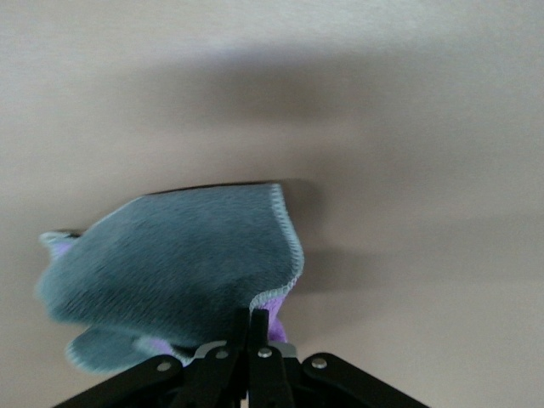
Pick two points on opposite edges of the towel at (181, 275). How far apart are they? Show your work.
Actual size ≈ 13.3 cm
Edge pixels: (46, 309), (300, 246)
Size in the image = sqrt((300 - 46)^2 + (309 - 246)^2) = 262 px
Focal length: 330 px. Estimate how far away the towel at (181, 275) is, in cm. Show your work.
Depth = focal length * actual size / size in the image = 330 * 13.3 / 262 = 16.8 cm
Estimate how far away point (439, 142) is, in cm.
15.8
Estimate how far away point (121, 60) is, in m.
0.157
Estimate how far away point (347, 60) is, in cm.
14.7
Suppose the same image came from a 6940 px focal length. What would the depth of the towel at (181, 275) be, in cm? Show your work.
Depth = focal length * actual size / size in the image = 6940 * 13.3 / 262 = 352.3 cm
